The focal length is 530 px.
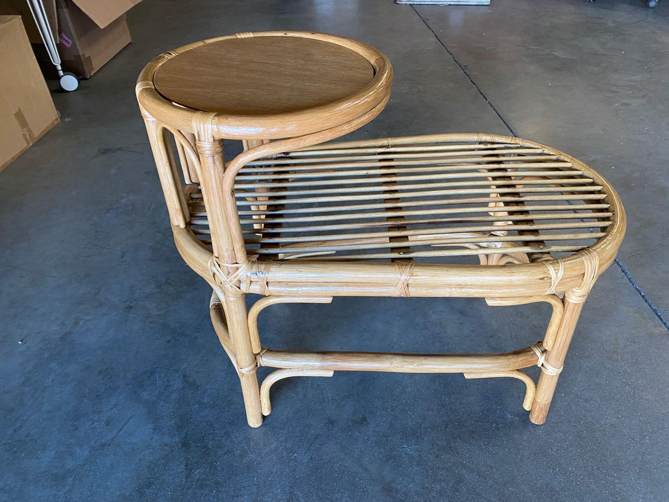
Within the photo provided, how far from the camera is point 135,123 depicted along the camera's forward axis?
2.53 meters

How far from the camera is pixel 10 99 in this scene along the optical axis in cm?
218

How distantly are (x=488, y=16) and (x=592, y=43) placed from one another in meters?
0.76

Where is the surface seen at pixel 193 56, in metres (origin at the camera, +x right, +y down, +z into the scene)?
(-0.30, -0.42, 1.14)

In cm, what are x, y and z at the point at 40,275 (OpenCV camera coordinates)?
(-91, 8, 164)

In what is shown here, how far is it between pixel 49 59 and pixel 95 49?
26 cm

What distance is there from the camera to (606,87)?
9.29 ft

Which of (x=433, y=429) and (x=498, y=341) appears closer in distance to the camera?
(x=433, y=429)

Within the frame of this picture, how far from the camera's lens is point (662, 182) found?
2066 mm

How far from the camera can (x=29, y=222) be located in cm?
187

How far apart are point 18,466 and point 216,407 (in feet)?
1.39

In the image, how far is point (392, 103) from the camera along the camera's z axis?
2.62 m

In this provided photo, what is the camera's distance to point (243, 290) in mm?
1006

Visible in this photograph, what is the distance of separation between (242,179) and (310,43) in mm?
349

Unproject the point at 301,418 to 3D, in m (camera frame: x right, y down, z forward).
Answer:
(-0.08, 0.39, 1.23)

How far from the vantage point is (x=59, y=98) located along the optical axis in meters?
2.75

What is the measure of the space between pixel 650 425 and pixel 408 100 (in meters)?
1.88

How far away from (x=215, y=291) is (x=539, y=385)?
78 cm

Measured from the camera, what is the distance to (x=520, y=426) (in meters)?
1.21

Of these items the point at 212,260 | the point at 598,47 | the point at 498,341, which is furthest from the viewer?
the point at 598,47

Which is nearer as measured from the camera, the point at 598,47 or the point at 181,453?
the point at 181,453

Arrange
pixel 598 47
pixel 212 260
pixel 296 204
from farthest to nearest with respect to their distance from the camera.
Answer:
pixel 598 47 → pixel 296 204 → pixel 212 260
